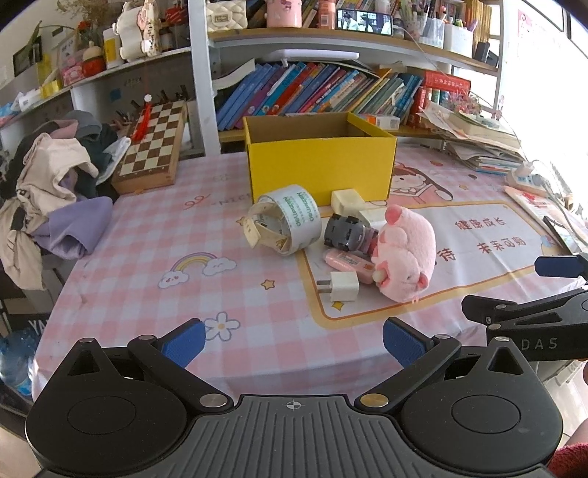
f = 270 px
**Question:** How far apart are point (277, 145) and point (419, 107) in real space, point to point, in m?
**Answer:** 0.62 m

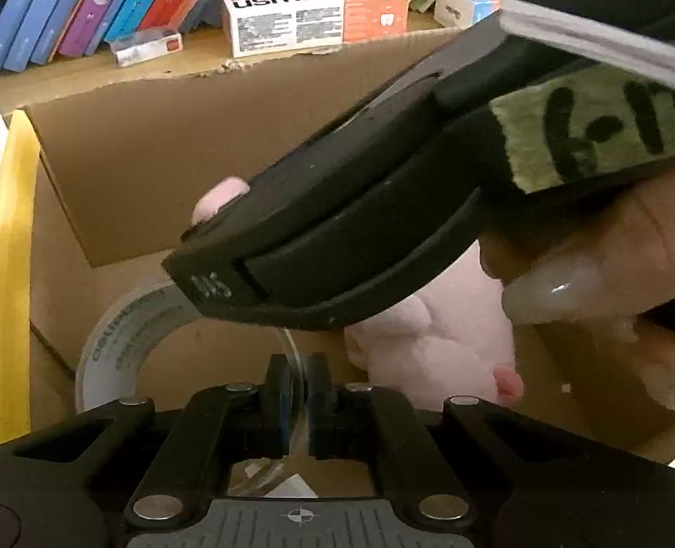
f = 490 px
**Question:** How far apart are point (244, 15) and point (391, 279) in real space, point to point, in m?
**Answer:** 0.32 m

